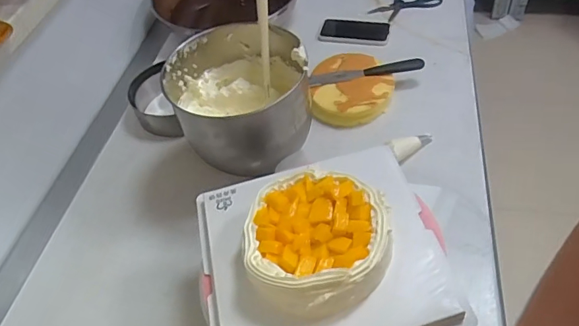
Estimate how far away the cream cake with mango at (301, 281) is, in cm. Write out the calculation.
Edges: (242, 243), (392, 243)
True span ≈ 17.5 cm
Span in pixels = 392 - 242 = 150 px
Focal length ≈ 470 px
Distance from the camera = focal length × true span / span in pixels = 470 × 17.5 / 150 = 54.8 cm
